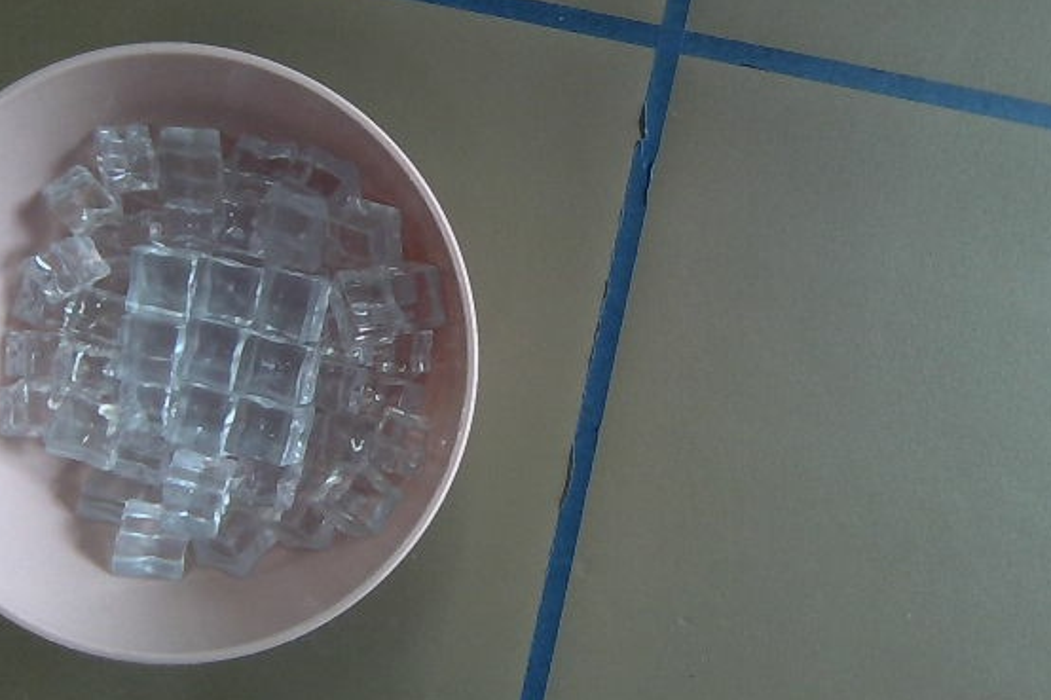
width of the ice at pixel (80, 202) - 2.3 centimetres
